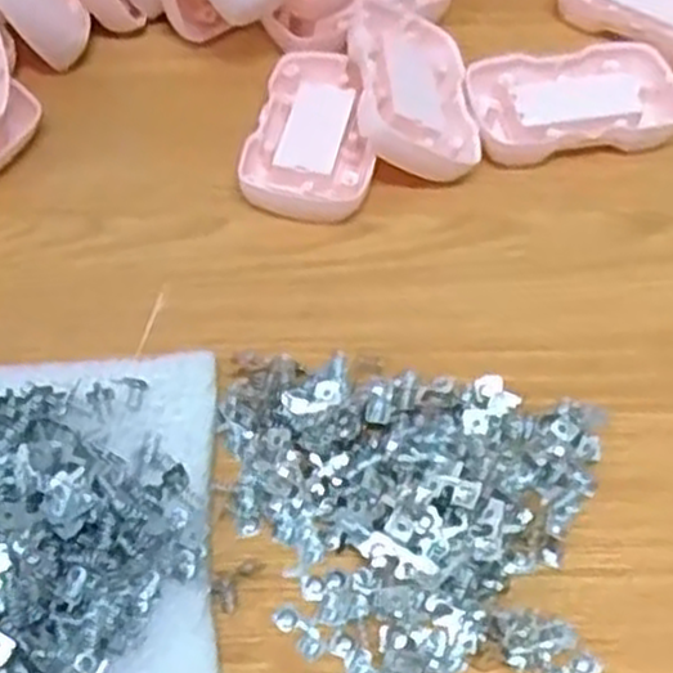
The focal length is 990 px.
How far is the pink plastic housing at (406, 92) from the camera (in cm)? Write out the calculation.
Opposite edges: (391, 5), (429, 181)
Real size ≈ 7.9 cm
Size in pixels = sqrt((429 - 391)^2 + (181 - 5)^2) = 180 px
Distance from the camera = focal length * real size / size in pixels = 990 * 7.9 / 180 = 43.5 cm
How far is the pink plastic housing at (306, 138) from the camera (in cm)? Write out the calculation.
Opposite edges: (308, 51), (309, 222)
Real size ≈ 7.5 cm
Size in pixels = sqrt((309 - 308)^2 + (222 - 51)^2) = 171 px
Distance from the camera = focal length * real size / size in pixels = 990 * 7.5 / 171 = 43.4 cm
